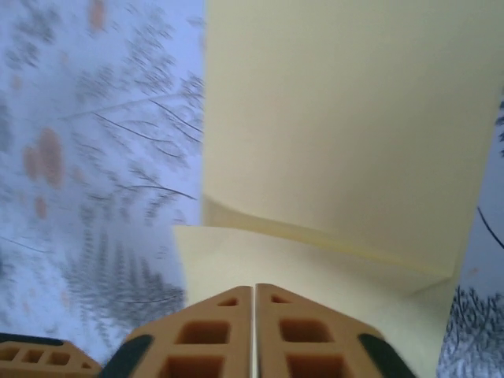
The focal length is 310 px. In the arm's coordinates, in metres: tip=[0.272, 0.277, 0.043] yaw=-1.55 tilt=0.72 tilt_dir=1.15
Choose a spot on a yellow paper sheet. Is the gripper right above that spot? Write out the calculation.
Yellow paper sheet: pixel (350, 110)
Where the gripper would land: (303, 268)
Error right in the picture ~ 0.015 m
Error up in the picture ~ 0.057 m
Picture right, in the arm's axes = (cos(yaw), sin(yaw)) = (cos(-1.55), sin(-1.55)) = (0.021, -1.000)
Picture up, in the arm's axes = (-sin(yaw), cos(yaw)) = (1.000, 0.021)
Move = error right * picture right + error up * picture up = 0.015 * (0.021, -1.000) + 0.057 * (1.000, 0.021) = (0.057, -0.014) m
Goal = tip + move = (0.272, 0.277) + (0.057, -0.014) = (0.329, 0.263) m
Length of the move = sqrt(0.057**2 + (-0.014)**2) = 0.059 m
Lined up (within 0.02 m)? 0.059 >= 0.02, so no
